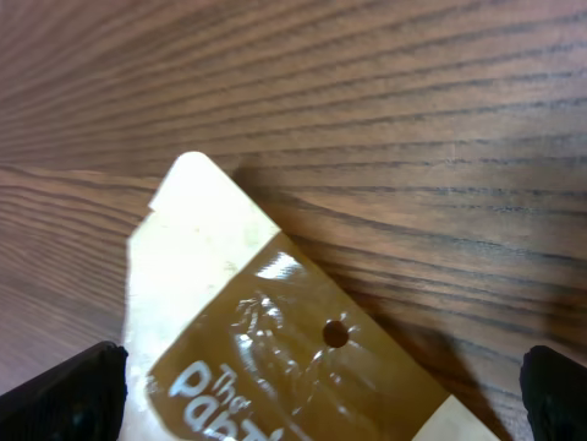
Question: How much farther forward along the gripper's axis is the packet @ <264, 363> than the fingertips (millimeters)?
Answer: 13 mm

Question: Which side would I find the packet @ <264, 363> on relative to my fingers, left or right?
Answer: left

